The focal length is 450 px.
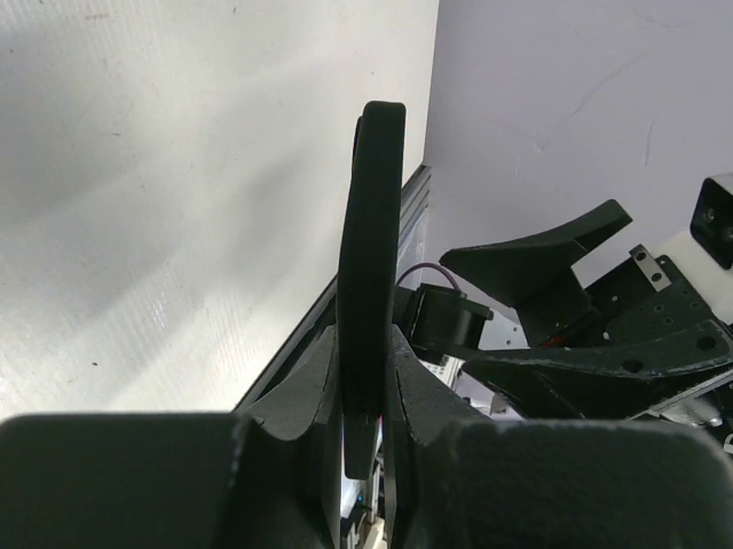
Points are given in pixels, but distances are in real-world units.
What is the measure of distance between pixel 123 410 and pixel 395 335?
0.178m

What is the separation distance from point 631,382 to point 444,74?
0.549m

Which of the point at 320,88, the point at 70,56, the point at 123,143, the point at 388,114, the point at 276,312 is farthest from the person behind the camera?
the point at 276,312

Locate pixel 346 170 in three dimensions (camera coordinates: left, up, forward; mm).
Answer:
(22, 105, 427)

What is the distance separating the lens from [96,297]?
0.199 m

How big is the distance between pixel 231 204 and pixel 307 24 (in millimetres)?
133

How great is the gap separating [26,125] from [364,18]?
30.3cm

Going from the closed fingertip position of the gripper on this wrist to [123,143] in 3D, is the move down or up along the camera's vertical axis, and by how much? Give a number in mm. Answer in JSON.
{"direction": "up", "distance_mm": 76}

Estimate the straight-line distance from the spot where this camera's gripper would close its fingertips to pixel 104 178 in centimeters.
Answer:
13.1

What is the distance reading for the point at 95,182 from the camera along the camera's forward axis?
0.184 meters

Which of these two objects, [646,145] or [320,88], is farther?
[646,145]

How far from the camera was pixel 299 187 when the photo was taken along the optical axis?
1.147 ft

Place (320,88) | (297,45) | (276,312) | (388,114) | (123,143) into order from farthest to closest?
(276,312) > (320,88) > (297,45) > (123,143) > (388,114)

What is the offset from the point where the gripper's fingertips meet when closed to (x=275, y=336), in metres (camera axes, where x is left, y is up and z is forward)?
(0.078, -0.030, 0.231)

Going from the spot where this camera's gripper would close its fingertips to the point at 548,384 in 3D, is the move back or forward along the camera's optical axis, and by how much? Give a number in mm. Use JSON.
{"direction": "forward", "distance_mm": 87}

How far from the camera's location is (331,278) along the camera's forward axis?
467 mm

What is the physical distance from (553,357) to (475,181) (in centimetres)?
55.4

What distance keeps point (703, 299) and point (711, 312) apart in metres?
0.011

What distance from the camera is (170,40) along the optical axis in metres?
0.199

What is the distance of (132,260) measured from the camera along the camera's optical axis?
0.213 metres

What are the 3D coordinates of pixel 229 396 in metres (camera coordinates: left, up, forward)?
(0.104, -0.085, 0.333)

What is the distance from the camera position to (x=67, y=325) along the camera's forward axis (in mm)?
189

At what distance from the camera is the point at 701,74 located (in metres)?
0.544

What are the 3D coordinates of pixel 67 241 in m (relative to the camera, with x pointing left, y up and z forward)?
(0.122, 0.016, 0.179)

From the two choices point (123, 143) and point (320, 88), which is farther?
point (320, 88)

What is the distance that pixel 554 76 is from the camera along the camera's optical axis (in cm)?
60.4

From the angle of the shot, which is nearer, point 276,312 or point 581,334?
point 581,334
